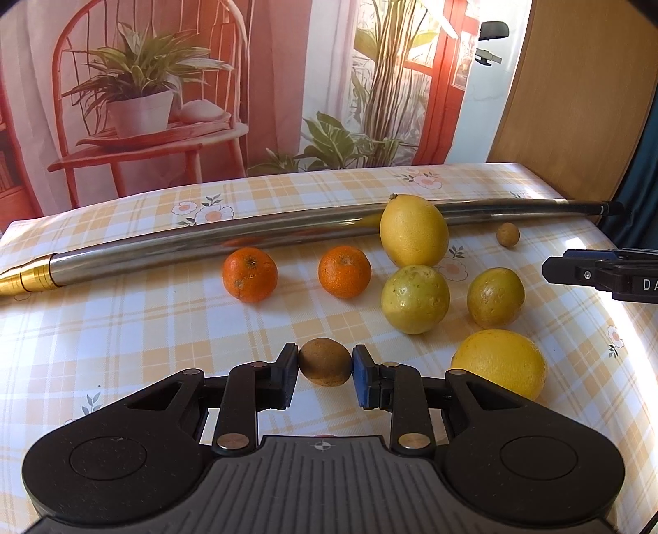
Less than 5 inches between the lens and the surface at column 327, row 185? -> No
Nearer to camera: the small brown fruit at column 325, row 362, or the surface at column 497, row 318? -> The small brown fruit at column 325, row 362 is nearer the lens.
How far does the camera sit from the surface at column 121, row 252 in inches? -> 8.0 inches from the camera.
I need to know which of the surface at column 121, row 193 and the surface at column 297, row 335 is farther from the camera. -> The surface at column 121, row 193, it's more distant.
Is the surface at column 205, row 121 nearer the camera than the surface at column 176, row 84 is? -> No
